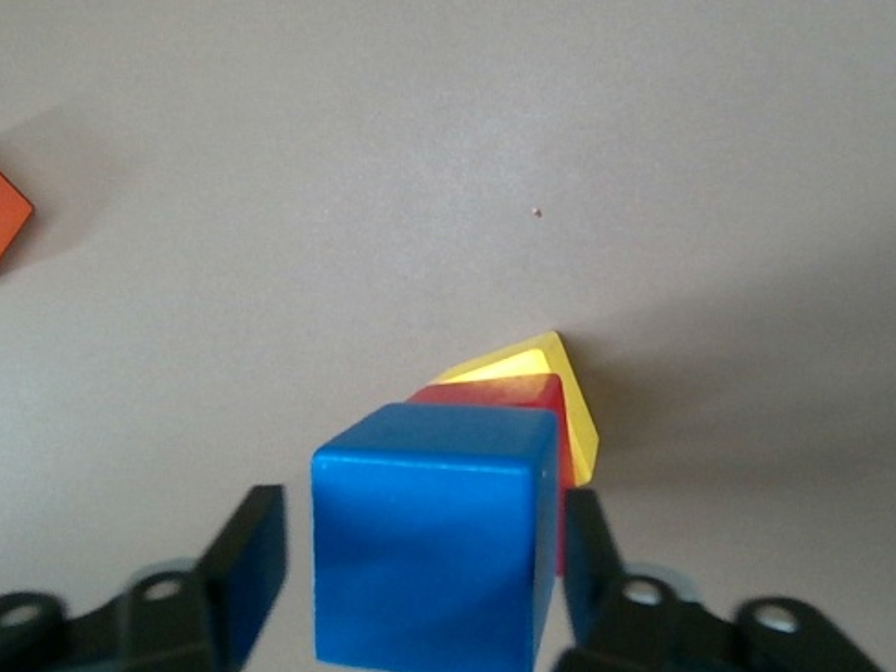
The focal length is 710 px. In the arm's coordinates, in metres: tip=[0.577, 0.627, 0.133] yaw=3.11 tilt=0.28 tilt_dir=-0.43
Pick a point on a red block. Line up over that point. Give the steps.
Red block: pixel (506, 396)
Where the gripper would land: (428, 524)
Gap right in the picture ≈ 0.007 m
Gap up in the picture ≈ 0.019 m
Picture right, in the arm's axes = (cos(yaw), sin(yaw)) = (cos(3.11), sin(3.11)) = (-1.000, 0.032)
Picture up, in the arm's axes = (-sin(yaw), cos(yaw)) = (-0.032, -1.000)
Move = gap right · picture right + gap up · picture up = 0.007 · (-1.000, 0.032) + 0.019 · (-0.032, -1.000) = (-0.008, -0.019) m
Goal = tip + move = (0.577, 0.627) + (-0.008, -0.019) = (0.569, 0.608) m
Distance to move = √((-0.008)² + (-0.019)²) = 0.021 m
Lined up before moving (within 0.02 m)? 0.021 ≥ 0.02, so no
